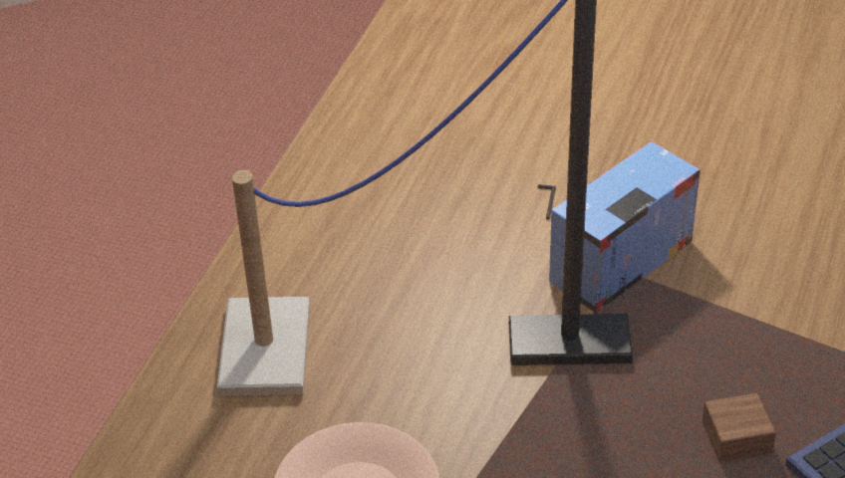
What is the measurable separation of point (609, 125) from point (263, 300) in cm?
48.9

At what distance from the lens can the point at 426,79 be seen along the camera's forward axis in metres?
1.874

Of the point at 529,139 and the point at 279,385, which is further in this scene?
the point at 529,139

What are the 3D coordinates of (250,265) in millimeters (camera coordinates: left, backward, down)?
(154, -1480, 24)

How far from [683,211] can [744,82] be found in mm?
301

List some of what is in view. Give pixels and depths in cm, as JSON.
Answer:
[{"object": "box", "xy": [629, 223], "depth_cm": 155.0}]

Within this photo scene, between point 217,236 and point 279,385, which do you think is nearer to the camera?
point 279,385

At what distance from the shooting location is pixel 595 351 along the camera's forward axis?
153.6cm

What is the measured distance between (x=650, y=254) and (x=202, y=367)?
44.6 centimetres

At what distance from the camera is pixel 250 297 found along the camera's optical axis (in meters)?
1.511

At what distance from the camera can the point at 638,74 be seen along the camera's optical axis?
187.0 centimetres

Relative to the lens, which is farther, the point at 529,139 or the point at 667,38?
the point at 667,38

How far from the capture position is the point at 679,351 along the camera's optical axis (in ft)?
5.096

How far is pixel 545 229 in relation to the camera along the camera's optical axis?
1683 mm

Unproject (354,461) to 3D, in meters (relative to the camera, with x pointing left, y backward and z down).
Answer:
(0.060, -1.461, 0.197)

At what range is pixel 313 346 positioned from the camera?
61.89 inches

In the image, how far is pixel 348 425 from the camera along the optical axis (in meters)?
1.470

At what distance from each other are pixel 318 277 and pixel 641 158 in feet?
1.113
